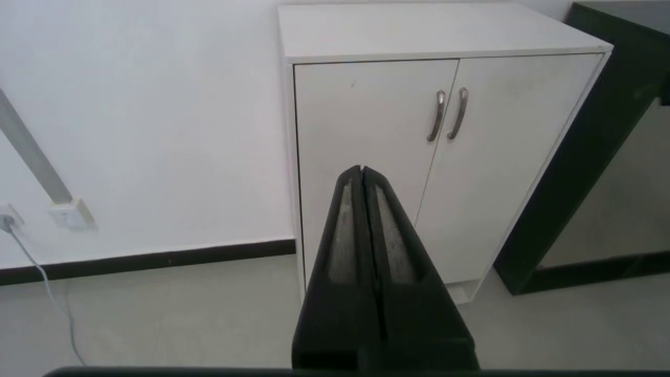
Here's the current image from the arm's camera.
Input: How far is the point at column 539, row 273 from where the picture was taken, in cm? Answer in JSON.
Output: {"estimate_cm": 118.0}
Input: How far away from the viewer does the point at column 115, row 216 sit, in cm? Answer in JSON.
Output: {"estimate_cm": 106.7}
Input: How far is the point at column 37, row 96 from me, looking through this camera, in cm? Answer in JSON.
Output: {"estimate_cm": 79.5}
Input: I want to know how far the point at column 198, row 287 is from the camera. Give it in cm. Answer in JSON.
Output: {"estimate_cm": 119.9}
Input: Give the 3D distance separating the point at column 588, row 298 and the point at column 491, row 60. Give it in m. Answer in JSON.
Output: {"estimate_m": 1.126}
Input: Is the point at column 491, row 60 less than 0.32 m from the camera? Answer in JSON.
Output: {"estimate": false}
